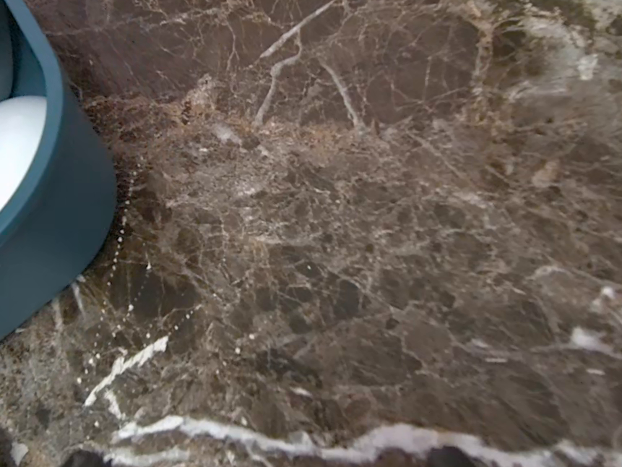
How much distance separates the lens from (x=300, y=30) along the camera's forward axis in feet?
0.742

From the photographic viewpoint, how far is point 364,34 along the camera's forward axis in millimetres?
221

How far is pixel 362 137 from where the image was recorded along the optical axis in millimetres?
204

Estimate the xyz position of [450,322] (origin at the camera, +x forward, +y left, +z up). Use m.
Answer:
(0.178, -0.047, -0.028)

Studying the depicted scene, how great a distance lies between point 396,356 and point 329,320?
2.5cm

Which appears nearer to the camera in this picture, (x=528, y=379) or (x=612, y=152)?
(x=528, y=379)

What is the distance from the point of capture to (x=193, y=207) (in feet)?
0.664

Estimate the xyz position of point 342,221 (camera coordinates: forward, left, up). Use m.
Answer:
(0.193, -0.011, 0.005)

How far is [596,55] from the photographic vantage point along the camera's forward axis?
0.205 meters

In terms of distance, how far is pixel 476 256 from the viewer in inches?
7.25

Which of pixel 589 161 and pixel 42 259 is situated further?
pixel 589 161

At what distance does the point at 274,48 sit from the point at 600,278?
0.513 ft

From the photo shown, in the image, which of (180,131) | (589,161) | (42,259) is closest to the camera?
(42,259)

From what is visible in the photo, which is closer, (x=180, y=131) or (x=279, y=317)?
(x=279, y=317)

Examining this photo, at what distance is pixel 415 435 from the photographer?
16.8 centimetres

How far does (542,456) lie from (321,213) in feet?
0.337

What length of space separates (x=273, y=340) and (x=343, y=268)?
3.6 cm

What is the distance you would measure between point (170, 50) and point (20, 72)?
3.11 inches

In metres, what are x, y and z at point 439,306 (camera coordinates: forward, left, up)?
(0.180, -0.044, -0.023)

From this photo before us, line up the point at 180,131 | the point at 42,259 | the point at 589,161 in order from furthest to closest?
1. the point at 180,131
2. the point at 589,161
3. the point at 42,259

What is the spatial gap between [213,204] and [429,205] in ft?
0.285

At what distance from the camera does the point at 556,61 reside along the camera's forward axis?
0.675ft

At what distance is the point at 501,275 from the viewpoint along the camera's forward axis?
0.181 m
